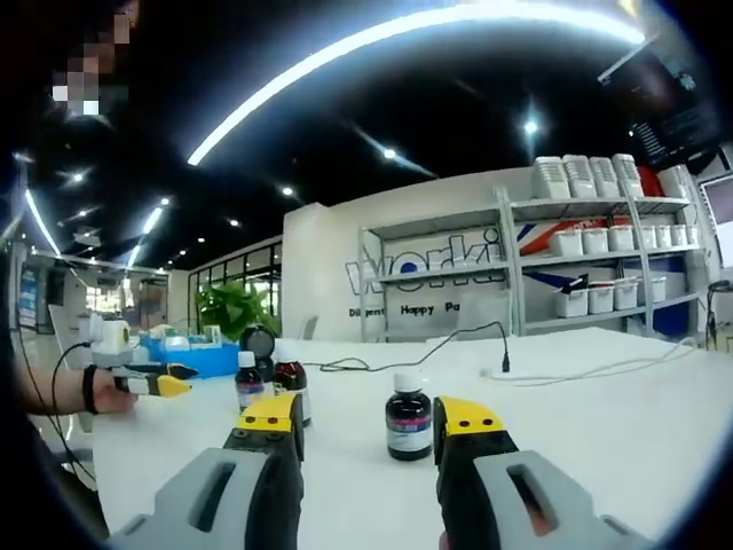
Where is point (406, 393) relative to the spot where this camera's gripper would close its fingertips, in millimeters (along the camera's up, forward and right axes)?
(-50, 85, 17)

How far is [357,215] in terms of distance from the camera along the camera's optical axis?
10.819ft

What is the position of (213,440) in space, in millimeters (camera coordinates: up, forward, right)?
(-194, 201, -200)

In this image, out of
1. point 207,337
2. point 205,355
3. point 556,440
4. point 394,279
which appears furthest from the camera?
point 394,279

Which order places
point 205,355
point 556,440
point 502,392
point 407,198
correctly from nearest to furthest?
point 556,440 → point 502,392 → point 205,355 → point 407,198

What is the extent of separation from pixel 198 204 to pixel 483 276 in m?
4.489

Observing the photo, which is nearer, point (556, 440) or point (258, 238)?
point (556, 440)

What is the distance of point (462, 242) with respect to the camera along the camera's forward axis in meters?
2.623

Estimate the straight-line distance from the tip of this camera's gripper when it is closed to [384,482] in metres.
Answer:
0.126

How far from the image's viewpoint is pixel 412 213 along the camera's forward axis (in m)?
2.935

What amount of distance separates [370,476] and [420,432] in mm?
65

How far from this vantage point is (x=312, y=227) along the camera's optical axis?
3375 mm

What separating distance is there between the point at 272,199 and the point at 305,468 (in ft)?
13.248

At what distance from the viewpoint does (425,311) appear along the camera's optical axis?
107.93 inches

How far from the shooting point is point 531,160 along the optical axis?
2350 millimetres

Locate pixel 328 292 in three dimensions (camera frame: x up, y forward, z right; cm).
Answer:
(-13.6, 336.2, -67.5)

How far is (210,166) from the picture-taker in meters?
2.418

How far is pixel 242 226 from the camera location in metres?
4.280

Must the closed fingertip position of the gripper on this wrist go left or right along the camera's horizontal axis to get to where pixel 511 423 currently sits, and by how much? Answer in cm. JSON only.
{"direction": "right", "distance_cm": 15.8}

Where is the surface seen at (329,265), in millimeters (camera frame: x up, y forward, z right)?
(253, 3409, -669)

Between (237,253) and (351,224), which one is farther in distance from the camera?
(237,253)

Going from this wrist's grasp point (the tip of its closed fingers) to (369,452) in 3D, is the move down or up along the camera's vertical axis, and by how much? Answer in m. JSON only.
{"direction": "down", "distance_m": 0.129}

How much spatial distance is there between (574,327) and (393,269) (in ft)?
7.032

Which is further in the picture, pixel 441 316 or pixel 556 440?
pixel 441 316

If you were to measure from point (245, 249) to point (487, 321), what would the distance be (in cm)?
541.6

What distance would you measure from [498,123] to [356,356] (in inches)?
102.74

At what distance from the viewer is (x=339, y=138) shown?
236.3 cm
